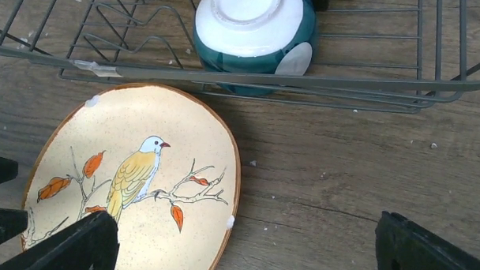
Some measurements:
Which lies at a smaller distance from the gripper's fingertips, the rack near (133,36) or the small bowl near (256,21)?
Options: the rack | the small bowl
the small bowl
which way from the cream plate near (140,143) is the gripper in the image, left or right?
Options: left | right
right
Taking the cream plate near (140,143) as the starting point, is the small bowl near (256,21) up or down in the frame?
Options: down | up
up
